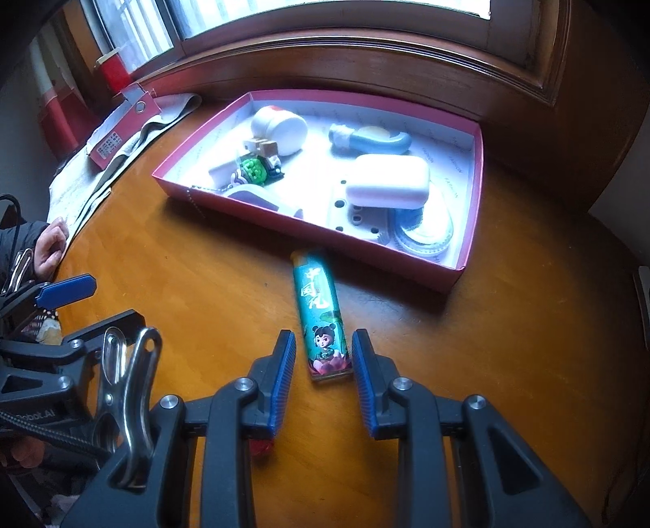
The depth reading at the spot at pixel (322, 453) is 11.0 cm.
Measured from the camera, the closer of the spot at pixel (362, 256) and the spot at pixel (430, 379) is the spot at pixel (430, 379).
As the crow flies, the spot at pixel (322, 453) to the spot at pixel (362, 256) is 11.5 cm.
